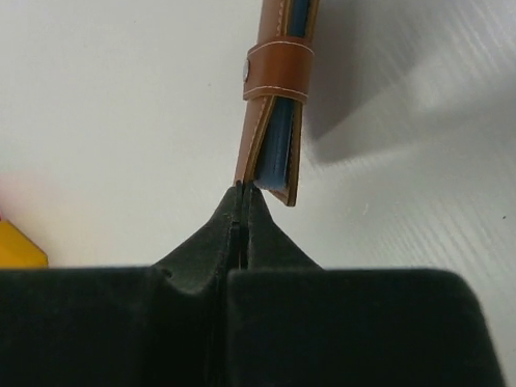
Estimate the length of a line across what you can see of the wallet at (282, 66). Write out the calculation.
Actual span: about 2.7 cm
Edge pixels: (245, 62), (309, 70)
Span in pixels = sqrt((309 - 245)^2 + (70 - 62)^2) = 64 px
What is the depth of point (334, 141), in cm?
22.6
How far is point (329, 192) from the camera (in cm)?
23.4
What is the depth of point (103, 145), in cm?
36.1
